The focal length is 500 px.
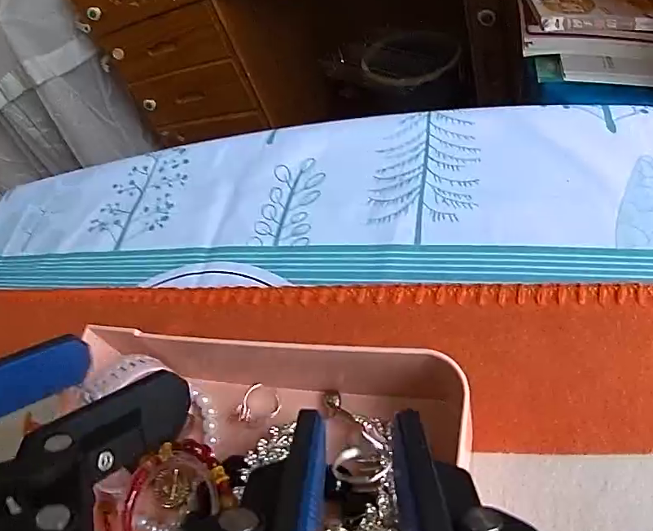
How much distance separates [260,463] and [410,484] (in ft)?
0.378

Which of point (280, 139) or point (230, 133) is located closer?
point (280, 139)

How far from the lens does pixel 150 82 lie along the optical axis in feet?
3.672

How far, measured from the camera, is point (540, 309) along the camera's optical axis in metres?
0.207

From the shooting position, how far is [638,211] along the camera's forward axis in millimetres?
220

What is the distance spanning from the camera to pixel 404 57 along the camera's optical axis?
3.640 ft

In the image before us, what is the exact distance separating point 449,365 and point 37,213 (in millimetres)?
401

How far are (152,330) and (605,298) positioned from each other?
9.36 inches

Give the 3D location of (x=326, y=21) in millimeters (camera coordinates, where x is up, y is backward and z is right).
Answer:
(632, -1181, -6)

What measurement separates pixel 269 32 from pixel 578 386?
110.2 centimetres

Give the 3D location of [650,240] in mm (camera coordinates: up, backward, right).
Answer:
(14, -208, 159)

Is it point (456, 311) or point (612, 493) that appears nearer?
point (612, 493)

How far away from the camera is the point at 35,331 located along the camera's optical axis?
309 millimetres

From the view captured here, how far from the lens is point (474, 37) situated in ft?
2.776

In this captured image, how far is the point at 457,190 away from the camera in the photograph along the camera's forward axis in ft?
0.864

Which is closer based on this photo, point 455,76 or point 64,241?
point 64,241

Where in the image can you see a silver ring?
(355,465)

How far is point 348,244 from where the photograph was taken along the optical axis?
26.4 centimetres
